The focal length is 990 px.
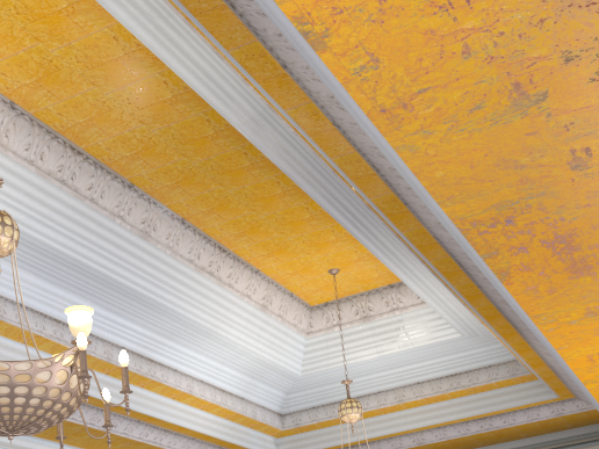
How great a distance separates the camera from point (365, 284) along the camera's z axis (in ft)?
28.4

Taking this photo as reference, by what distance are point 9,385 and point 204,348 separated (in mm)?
4210

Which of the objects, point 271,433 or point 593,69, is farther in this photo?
point 271,433

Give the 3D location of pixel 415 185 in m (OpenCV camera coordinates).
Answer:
(0.38, -0.12, 3.45)

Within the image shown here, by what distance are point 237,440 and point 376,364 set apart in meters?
1.44

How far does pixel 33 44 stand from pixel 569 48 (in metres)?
3.32

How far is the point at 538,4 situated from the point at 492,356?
649cm

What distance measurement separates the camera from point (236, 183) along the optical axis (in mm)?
6879

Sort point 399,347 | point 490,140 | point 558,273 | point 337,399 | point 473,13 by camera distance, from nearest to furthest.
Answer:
1. point 473,13
2. point 490,140
3. point 558,273
4. point 399,347
5. point 337,399

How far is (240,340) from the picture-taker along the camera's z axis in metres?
8.20

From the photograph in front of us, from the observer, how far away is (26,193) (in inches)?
238

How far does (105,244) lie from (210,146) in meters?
0.94

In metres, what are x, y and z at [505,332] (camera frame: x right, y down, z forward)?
(1.41, 0.71, 6.88)

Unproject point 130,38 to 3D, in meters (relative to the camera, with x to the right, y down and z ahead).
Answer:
(-0.83, -0.87, 5.47)

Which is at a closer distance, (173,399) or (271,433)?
(173,399)

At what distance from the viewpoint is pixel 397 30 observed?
267cm

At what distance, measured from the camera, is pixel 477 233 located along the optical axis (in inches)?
149

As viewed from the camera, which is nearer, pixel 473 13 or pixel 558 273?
pixel 473 13

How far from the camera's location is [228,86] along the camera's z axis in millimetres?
5013

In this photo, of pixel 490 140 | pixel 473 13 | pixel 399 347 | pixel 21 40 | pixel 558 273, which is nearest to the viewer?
pixel 473 13

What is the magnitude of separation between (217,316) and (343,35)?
536cm

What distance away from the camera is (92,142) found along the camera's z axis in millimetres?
6256

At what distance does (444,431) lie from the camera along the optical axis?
9193mm
